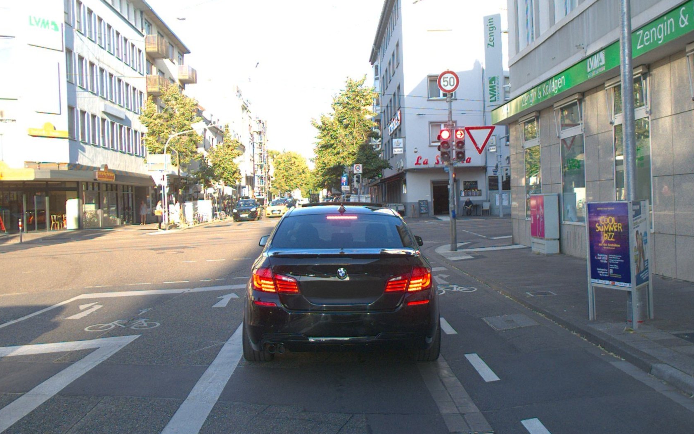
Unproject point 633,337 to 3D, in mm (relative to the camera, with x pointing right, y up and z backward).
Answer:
(2753, -1105, -6386)

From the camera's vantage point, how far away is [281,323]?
555 cm

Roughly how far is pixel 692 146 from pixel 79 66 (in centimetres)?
3695

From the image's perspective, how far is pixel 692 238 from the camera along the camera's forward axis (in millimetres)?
9623

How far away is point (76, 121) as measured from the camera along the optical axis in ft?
124

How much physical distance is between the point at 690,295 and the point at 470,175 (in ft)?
127

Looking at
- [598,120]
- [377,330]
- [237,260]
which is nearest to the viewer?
[377,330]

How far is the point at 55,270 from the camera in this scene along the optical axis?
1572 cm

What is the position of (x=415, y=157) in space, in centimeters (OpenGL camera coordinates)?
(485, 398, -4674)

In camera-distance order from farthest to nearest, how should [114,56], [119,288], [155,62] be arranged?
[155,62], [114,56], [119,288]

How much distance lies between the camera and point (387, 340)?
18.0 ft

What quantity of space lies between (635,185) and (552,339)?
1.77 m

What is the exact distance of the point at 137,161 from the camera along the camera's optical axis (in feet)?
164

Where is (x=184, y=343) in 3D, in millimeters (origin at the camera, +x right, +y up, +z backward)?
(-1772, -1315, -7362)

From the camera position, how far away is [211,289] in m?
11.8

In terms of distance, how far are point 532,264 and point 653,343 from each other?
24.0ft

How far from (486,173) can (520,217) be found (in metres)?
29.2

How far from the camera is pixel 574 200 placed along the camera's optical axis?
14986 mm

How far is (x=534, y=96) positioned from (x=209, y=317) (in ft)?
31.3

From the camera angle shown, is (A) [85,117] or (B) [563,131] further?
(A) [85,117]

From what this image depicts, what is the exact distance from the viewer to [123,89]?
1850 inches

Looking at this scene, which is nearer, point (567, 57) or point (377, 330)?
point (377, 330)

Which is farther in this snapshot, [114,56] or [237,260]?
[114,56]
